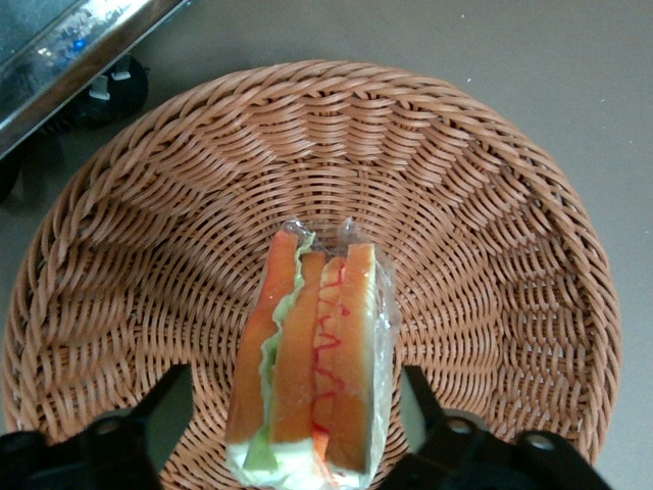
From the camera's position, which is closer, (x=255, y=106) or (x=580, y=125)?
(x=255, y=106)

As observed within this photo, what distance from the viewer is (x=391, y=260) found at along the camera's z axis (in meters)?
0.222

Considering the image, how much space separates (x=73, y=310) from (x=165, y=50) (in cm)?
14.4

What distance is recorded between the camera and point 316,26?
0.222 meters

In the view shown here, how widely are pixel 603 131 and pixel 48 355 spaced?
1.094 feet

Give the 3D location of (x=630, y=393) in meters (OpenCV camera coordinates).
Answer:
(0.207, 0.099, 0.272)

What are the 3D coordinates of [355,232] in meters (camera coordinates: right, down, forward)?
(0.014, -0.010, 0.218)

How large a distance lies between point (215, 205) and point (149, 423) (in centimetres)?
12.5

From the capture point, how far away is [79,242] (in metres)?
0.175

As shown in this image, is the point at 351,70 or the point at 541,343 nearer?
the point at 351,70

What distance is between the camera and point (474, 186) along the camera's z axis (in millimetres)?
207

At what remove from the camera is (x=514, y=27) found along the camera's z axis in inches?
9.25

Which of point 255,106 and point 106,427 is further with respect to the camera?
point 255,106

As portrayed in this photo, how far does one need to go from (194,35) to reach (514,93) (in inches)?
7.46

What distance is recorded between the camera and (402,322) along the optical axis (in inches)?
8.87

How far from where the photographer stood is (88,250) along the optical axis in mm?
182

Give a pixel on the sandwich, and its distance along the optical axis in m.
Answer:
(311, 357), 0.133 m

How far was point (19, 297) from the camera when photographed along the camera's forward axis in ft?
0.555
